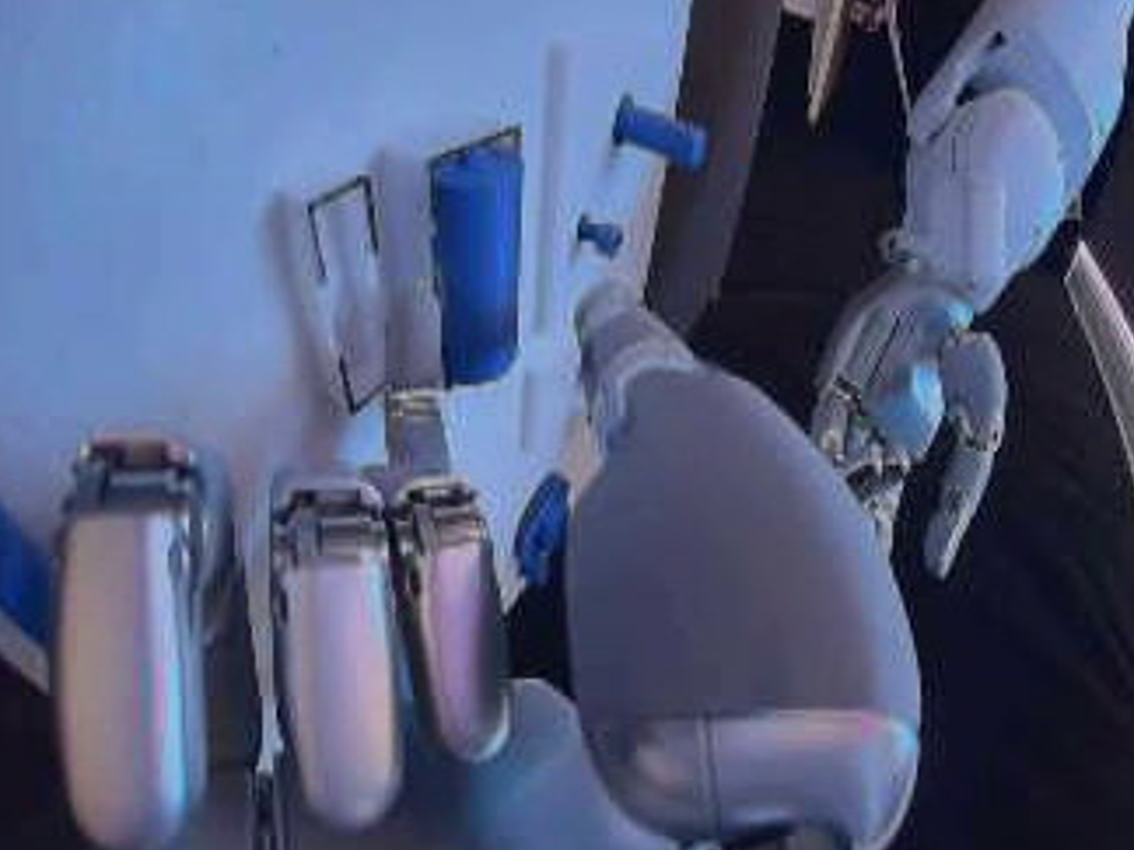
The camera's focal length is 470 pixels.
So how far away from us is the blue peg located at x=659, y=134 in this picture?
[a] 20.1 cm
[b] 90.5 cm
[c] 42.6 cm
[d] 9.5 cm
a
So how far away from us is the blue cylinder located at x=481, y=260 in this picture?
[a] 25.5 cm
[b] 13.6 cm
b
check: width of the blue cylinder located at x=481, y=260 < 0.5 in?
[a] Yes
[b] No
b
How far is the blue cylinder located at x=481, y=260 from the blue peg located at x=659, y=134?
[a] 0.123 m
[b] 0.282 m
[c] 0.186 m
a
